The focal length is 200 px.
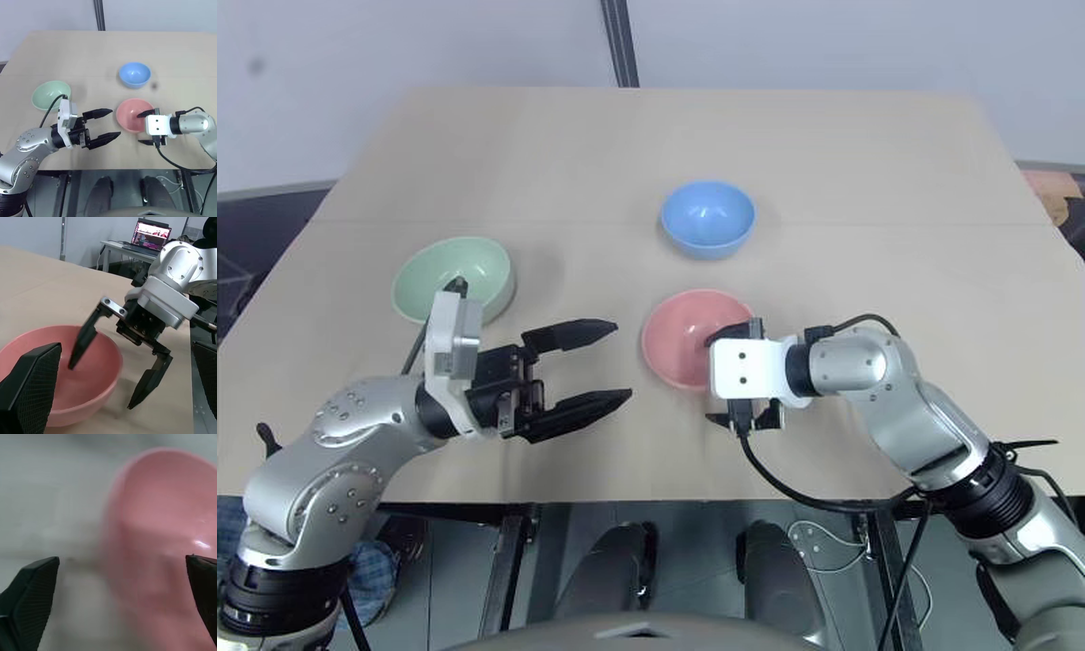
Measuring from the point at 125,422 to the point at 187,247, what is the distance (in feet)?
0.68

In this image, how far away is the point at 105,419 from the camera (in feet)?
0.72

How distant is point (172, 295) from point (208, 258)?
111 millimetres

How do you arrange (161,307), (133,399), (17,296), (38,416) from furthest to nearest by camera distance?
(17,296)
(133,399)
(161,307)
(38,416)

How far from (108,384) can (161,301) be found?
0.11m

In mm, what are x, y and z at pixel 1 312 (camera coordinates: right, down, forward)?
(-203, -25, 377)

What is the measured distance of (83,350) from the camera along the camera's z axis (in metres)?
0.21

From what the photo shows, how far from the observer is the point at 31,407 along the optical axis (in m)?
0.07

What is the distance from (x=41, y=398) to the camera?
73mm

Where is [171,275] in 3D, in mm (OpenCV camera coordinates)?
(68, -54, 214)

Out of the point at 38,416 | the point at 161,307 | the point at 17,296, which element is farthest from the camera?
the point at 17,296

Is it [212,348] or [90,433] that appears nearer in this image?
[212,348]

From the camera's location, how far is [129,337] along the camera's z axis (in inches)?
9.42

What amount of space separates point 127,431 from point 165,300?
145 mm

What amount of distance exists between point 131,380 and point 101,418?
0.07 meters

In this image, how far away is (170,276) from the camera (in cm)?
21.3

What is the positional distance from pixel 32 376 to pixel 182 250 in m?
0.21

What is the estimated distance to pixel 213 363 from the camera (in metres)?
0.08

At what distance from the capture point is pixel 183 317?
0.563 ft

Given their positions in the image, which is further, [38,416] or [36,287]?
[36,287]

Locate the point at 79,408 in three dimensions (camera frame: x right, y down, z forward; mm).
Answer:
(-25, 72, 169)

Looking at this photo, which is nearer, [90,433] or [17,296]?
[90,433]

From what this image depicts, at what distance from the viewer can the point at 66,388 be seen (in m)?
0.24
